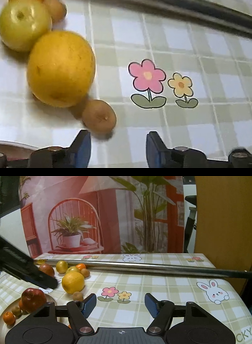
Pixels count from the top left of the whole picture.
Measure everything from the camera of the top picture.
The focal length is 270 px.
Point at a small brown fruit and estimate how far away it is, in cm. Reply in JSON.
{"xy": [100, 116], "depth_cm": 20.7}
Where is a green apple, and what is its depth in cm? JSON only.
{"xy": [23, 24], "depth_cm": 20.5}
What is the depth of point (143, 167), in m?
0.223
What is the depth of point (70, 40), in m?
0.196
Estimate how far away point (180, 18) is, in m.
0.335
